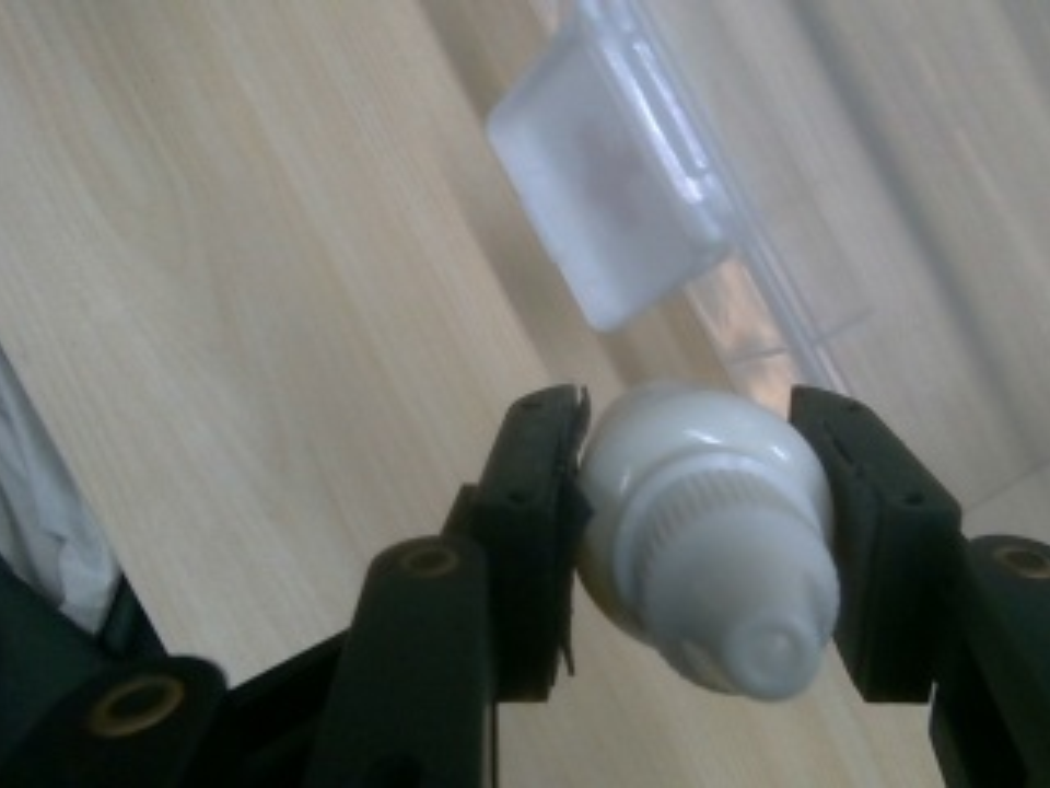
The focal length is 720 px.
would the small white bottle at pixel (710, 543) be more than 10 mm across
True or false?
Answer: True.
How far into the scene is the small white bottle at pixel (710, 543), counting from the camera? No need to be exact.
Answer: Around 70 mm.
